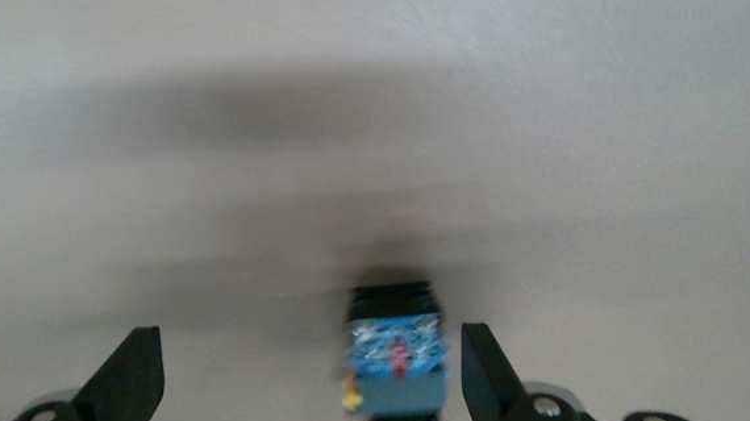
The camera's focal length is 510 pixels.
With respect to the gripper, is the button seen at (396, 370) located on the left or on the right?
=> right
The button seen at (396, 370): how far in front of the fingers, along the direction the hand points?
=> 1.8 cm
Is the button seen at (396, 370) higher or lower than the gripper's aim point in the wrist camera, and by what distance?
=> 2.3 cm down
